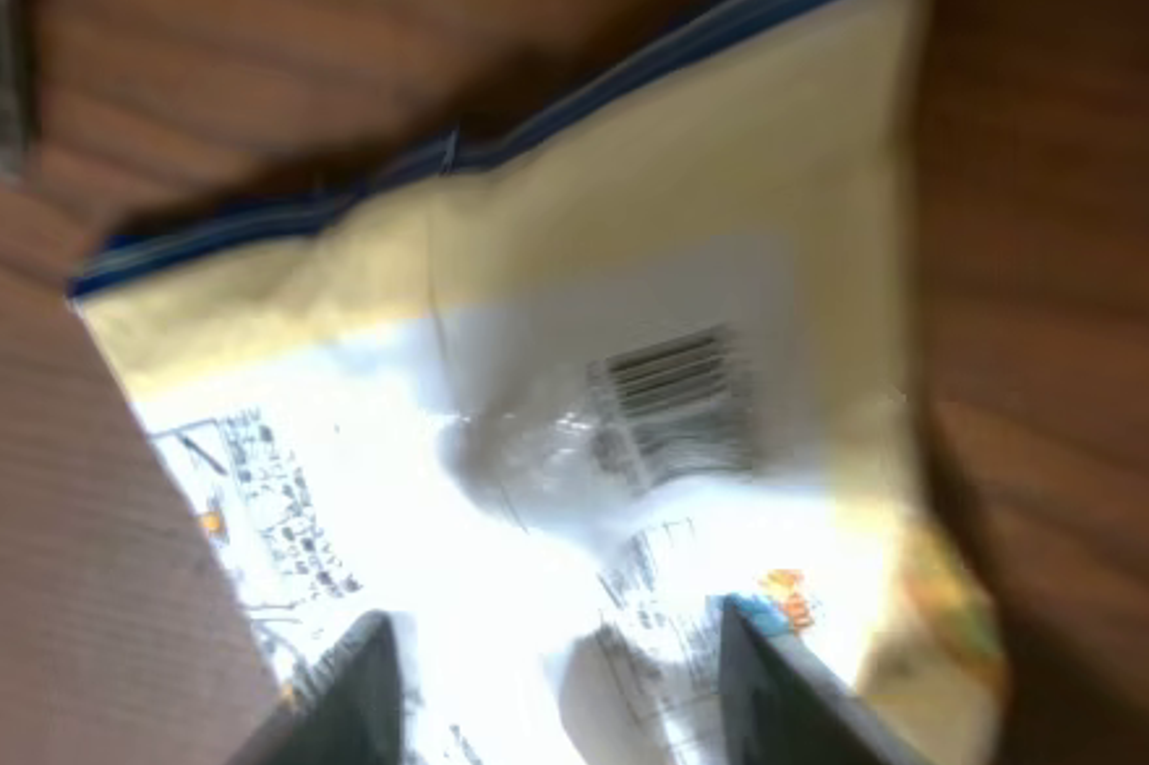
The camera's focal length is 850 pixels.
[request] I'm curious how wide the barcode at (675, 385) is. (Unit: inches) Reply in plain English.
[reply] A grasp on the barcode at (675, 385) requires a jaw opening of about 0.8 inches.
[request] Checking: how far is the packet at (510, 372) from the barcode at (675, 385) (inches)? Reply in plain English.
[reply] A string stretched from the packet at (510, 372) to the barcode at (675, 385) would measure 1.0 inches.
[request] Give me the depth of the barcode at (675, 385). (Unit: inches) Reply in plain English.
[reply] The picture puts the barcode at (675, 385) at a depth of 5.3 inches.
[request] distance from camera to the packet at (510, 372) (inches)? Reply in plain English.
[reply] The picture puts the packet at (510, 372) at a depth of 5.4 inches.
